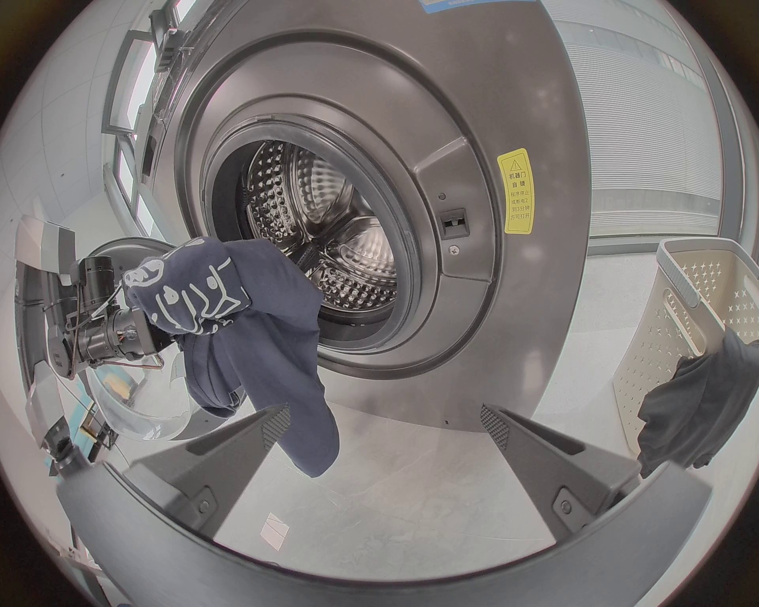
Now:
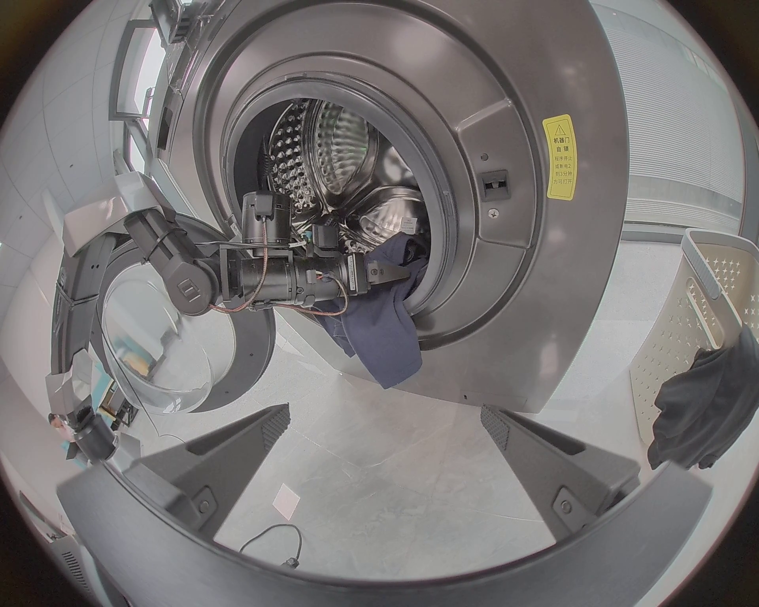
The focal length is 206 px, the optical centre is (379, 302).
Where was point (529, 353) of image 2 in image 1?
[503, 379]
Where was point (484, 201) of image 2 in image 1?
[444, 239]
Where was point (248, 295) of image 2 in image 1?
moved
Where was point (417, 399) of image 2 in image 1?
[399, 426]
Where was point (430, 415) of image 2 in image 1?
[413, 441]
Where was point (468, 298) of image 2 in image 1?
[437, 330]
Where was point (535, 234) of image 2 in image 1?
[496, 268]
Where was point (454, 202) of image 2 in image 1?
[415, 241]
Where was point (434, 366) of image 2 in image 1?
[414, 392]
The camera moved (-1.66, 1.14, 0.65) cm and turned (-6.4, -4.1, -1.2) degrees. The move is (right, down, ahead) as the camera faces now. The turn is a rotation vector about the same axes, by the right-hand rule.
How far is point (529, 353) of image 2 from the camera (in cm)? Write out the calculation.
In image 1: (503, 379)
Lens distortion: too large to triangulate
Estimated depth ≈ 22.1 cm
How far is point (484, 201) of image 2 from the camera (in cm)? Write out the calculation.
In image 1: (444, 239)
Lens distortion: too large to triangulate
Estimated depth ≈ 13.4 cm
